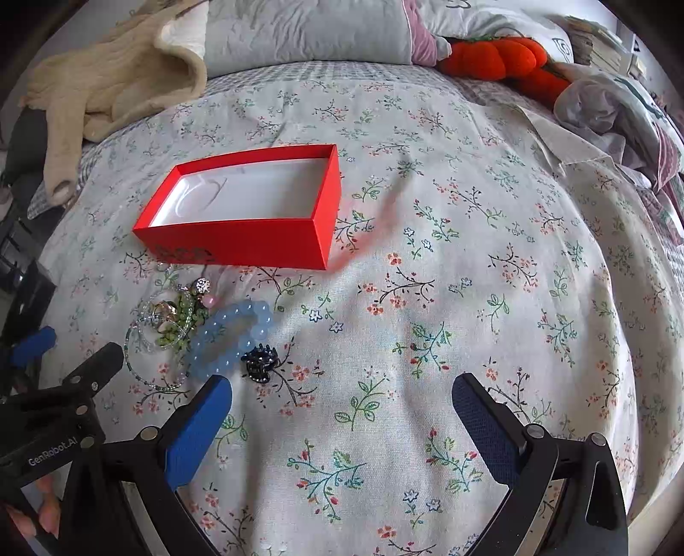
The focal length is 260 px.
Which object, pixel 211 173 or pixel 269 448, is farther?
pixel 211 173

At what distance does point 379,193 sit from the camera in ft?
0.806

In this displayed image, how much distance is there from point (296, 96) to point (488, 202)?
348 millimetres

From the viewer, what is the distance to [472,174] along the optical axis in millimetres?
259

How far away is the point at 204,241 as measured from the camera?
18.5cm

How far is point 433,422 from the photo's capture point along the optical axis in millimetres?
150

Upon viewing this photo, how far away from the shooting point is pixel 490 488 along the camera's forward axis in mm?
122

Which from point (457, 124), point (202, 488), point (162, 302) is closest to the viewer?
point (202, 488)

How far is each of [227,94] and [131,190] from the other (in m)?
0.250

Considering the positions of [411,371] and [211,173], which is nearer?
[411,371]

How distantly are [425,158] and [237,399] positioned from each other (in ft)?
1.018

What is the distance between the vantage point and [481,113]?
0.341 meters

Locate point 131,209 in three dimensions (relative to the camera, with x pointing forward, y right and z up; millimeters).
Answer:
(265, -298, 128)

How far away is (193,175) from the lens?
0.221 metres

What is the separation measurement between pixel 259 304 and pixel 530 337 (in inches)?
8.47

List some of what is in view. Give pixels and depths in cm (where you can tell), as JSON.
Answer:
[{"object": "small black clip", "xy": [259, 364], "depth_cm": 16.2}, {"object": "orange plush", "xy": [496, 56]}, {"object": "bedspread", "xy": [470, 257], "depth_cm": 20.9}, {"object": "open red box", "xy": [240, 244], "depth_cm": 18.4}, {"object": "pale blue bead bracelet", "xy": [231, 338]}]

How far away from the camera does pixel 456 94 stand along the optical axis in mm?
361

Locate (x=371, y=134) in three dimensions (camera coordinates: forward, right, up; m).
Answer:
(0.323, 0.041, 0.238)
